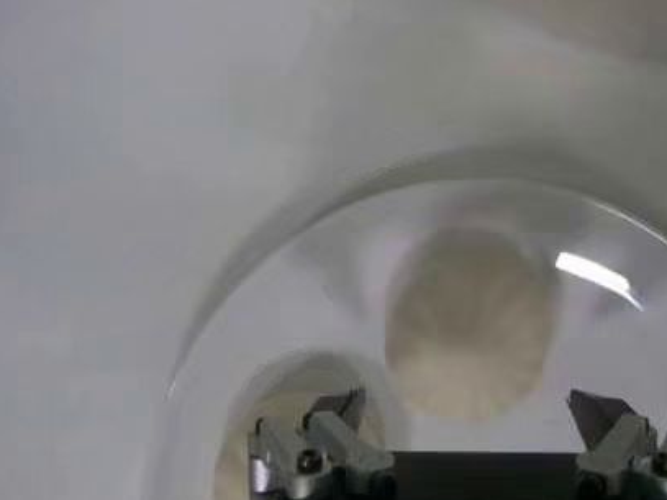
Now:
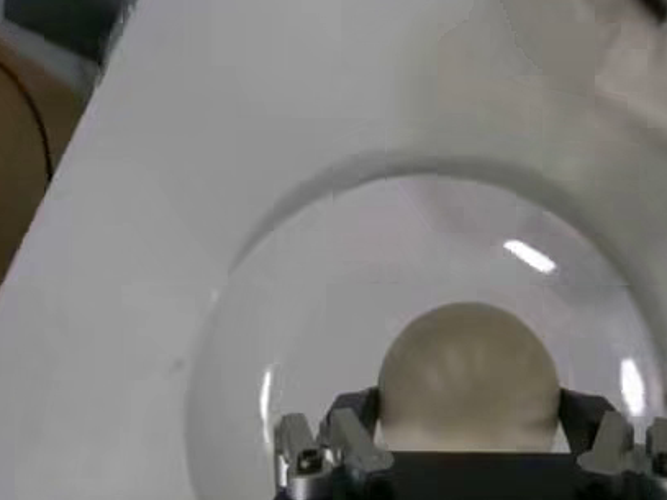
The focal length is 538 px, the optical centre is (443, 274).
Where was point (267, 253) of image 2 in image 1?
[213, 364]
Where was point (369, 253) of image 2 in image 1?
[349, 317]
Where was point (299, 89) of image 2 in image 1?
[187, 135]
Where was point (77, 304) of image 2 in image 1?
out of view
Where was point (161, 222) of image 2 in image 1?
[69, 367]
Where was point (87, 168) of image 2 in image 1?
out of view
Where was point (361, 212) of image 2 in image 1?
[318, 268]
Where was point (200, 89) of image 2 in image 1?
[61, 178]
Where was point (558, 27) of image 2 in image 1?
out of view
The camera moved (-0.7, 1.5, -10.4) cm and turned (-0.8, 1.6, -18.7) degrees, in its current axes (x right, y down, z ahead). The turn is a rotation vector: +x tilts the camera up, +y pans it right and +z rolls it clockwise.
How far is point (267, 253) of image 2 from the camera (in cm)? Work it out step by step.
In image 1: (213, 364)
Lens distortion: small
With the camera's turn undone = (213, 364) rotated by (0.8, -1.6, 18.7) degrees = (180, 276)
Shift in x = 180 - 267 = -87 px
Pixels from centre = 180 - 443 = -263 px
Depth = (focal length · move right - pixels from centre · move ahead) / shift = (538 · (-0.7) - (-263) · (-10.4)) / (-87) = (-376.6 - 2735.2) / (-87) = -3111.8 / (-87) = 35.8 cm
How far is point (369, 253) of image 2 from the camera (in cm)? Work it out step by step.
In image 1: (349, 317)
Lens distortion: small
With the camera's turn undone = (349, 317) rotated by (0.8, -1.6, 18.7) degrees = (326, 275)
Shift in x = 326 - 369 = -43 px
Pixels from centre = 326 - 443 = -117 px
Depth = (focal length · move right - pixels from centre · move ahead) / shift = (538 · (-0.7) - (-117) · (-10.4)) / (-43) = (-376.6 - 1216.8) / (-43) = -1593.4 / (-43) = 37.1 cm
